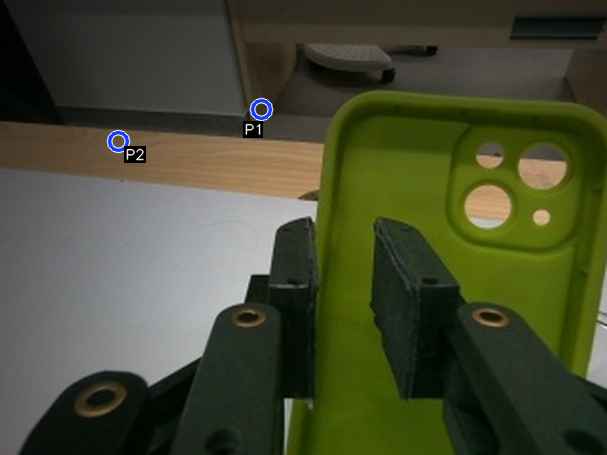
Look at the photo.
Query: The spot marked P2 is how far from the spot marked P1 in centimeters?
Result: 119.0 cm.
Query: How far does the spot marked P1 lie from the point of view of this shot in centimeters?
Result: 152.0 cm.
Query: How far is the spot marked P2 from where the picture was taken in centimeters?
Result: 38.5 cm.
